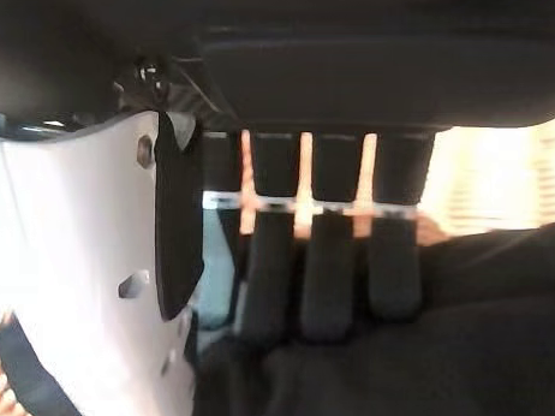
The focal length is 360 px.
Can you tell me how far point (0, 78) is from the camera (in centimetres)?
5.7

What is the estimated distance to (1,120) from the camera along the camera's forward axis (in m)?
0.06

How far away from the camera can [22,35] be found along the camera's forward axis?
53 mm

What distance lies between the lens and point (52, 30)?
0.179 feet

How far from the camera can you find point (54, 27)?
54mm

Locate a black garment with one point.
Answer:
[463,396]

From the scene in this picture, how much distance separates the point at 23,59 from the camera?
55mm
